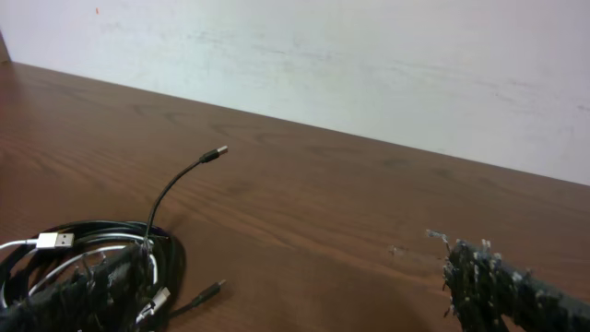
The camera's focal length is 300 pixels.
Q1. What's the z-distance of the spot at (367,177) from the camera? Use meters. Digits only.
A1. 0.471

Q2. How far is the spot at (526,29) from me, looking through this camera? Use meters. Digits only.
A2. 0.454

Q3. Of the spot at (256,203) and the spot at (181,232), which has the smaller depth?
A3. spot at (181,232)

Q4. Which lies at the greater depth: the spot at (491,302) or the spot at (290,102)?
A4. spot at (290,102)

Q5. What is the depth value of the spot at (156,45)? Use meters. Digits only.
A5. 0.667

